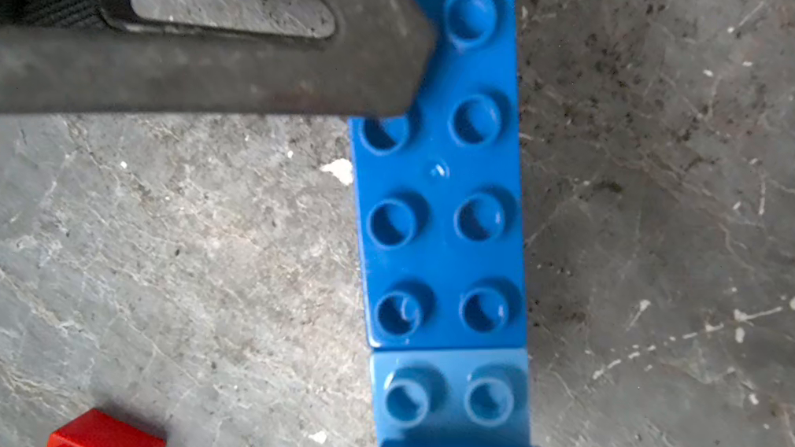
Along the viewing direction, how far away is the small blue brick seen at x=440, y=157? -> 9.5 cm
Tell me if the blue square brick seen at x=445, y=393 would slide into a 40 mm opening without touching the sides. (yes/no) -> Yes
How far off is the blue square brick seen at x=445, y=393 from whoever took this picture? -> 10.1 cm
